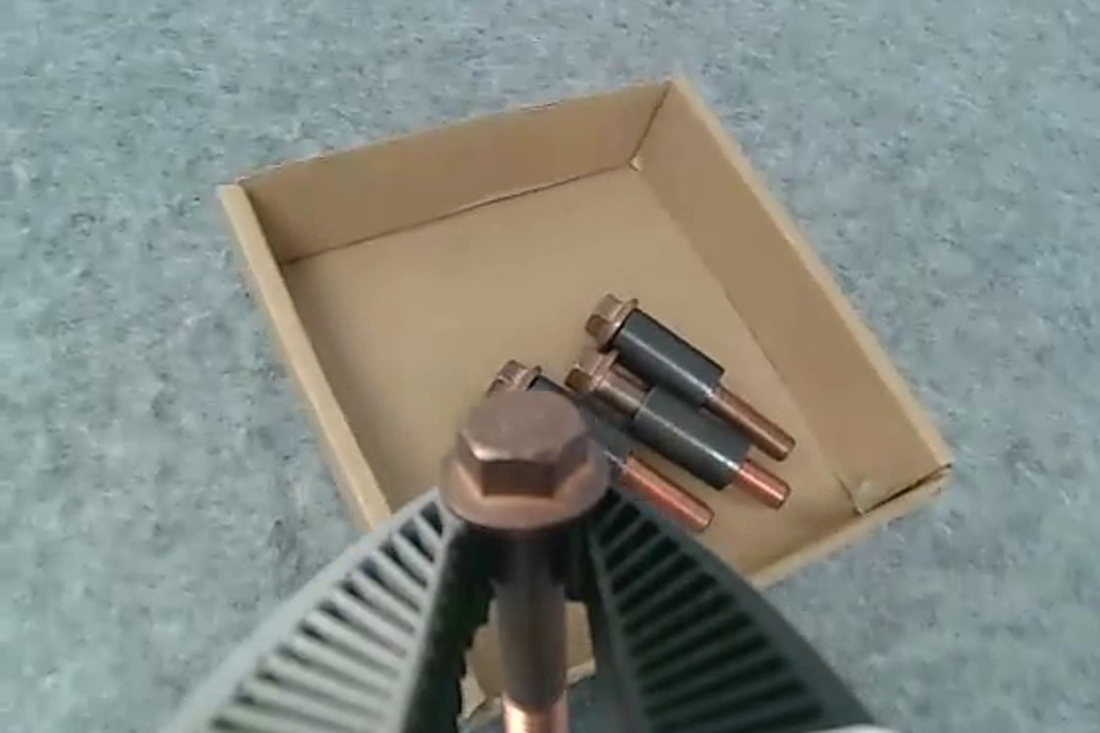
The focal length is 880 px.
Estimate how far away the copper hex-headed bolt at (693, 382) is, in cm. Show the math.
Actual size ≈ 7.5 cm
Opposite edges: (596, 308), (787, 454)
Size in pixels = √((787 − 596)² + (454 − 308)²) = 240 px
Depth = focal length × actual size ÷ size in pixels = 880 × 7.5 ÷ 240 = 27.5 cm
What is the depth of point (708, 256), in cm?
32.0
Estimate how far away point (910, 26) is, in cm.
43.1
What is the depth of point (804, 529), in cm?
27.2
